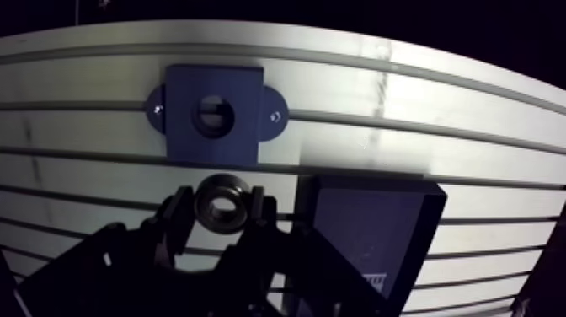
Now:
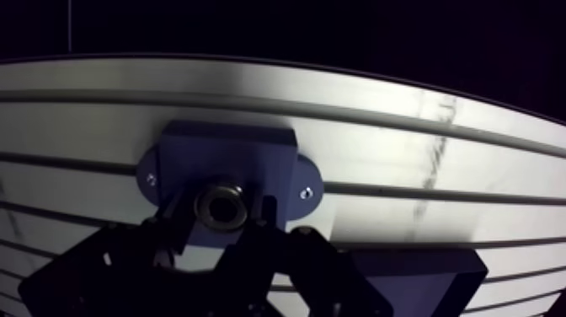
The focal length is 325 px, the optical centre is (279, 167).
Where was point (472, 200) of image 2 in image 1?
[422, 131]
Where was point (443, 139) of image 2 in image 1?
[384, 74]
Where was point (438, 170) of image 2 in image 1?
[384, 101]
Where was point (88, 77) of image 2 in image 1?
[114, 35]
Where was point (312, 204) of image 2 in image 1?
[280, 126]
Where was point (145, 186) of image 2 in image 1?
[153, 118]
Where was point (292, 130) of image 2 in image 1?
[262, 68]
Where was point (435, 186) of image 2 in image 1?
[384, 115]
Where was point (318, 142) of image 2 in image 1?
[282, 76]
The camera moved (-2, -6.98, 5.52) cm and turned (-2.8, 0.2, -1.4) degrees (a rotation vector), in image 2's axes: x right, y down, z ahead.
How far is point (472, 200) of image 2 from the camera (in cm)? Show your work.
Match in image 1: (422, 131)
Lens distortion: too large to triangulate
Estimated depth: about 22.4 cm
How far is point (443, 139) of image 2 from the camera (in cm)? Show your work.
Match in image 1: (384, 74)
Lens distortion: too large to triangulate
Estimated depth: about 19.6 cm
